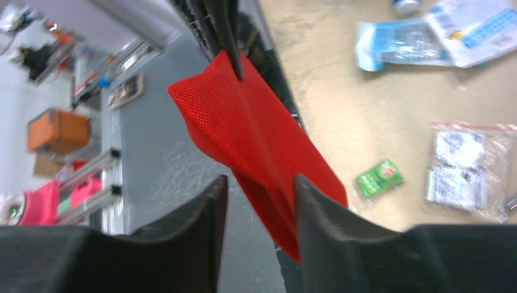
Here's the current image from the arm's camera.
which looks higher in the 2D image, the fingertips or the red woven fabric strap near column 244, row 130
the red woven fabric strap near column 244, row 130

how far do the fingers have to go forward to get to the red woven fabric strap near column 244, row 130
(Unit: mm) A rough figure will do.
5 millimetres

